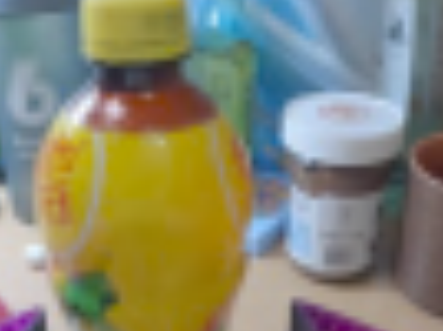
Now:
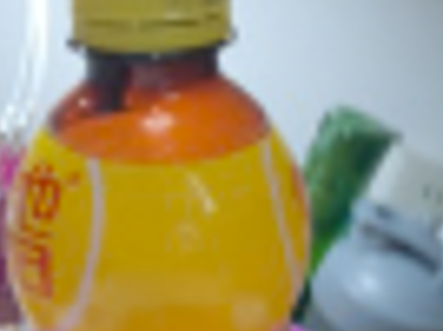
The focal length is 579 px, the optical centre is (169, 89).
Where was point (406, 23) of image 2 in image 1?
out of view
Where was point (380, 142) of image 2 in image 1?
out of view
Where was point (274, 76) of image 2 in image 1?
out of view
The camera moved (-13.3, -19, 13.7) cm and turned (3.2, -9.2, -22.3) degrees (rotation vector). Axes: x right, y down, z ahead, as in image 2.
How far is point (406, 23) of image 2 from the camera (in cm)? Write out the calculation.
Same point in image 1: out of view, so can't triangulate
Depth by eye ~ 51.4 cm
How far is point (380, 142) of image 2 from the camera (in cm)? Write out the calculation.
Same point in image 1: out of view, so can't triangulate
Depth by eye ~ 35.1 cm
